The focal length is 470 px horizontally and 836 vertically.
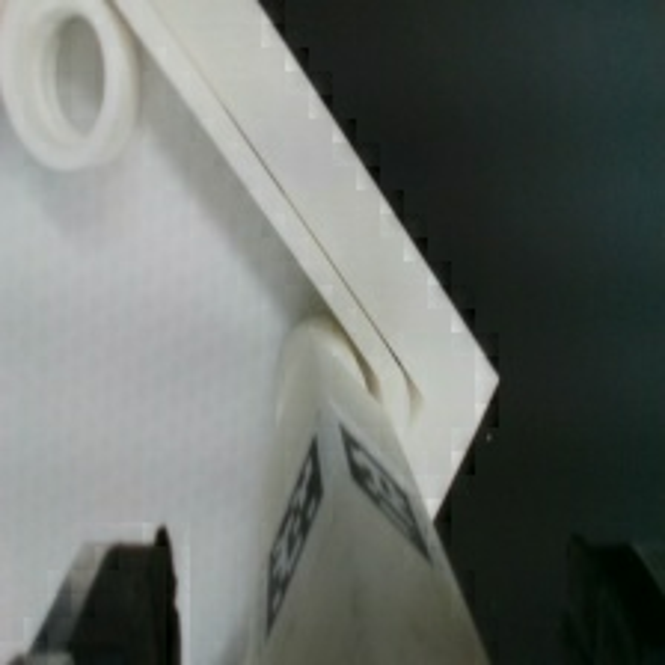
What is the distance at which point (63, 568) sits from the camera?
18.0cm

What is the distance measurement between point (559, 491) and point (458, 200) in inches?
3.50

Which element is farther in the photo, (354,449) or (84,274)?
(84,274)

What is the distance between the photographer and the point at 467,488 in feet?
0.67

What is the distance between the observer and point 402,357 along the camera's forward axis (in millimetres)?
162

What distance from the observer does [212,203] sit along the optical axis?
0.17 meters

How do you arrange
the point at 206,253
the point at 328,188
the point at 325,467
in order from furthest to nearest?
the point at 206,253, the point at 328,188, the point at 325,467

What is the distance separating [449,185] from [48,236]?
14.8 cm

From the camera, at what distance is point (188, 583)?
18.7cm

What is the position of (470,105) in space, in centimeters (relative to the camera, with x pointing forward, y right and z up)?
(18.4, 5.2, 4.9)

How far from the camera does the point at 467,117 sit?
18.4cm

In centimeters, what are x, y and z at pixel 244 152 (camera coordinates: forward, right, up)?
(14.7, -2.9, 3.1)

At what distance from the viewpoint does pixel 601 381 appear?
0.21 meters

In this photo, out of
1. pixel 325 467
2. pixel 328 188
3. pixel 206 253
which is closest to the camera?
pixel 325 467

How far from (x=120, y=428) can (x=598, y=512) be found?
0.20 meters

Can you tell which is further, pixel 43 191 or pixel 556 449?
pixel 556 449

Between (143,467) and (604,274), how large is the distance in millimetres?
193

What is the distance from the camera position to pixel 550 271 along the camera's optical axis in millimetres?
197

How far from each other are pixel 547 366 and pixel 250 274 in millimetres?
127

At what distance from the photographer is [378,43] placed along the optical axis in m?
0.18

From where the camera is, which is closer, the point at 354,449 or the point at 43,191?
the point at 354,449

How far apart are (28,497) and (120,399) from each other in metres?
0.04

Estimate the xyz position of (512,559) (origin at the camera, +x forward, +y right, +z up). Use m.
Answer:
(0.211, 0.078, -0.059)
